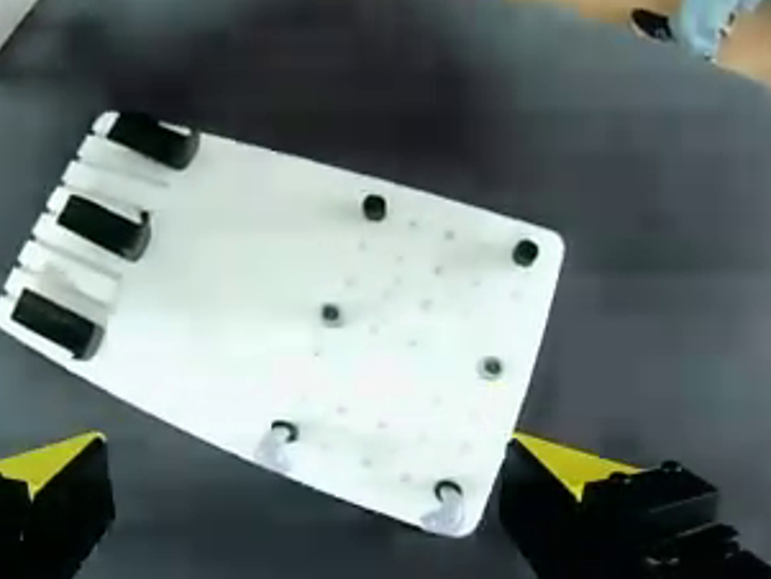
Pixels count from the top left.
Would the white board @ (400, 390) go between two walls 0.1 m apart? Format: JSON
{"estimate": false}

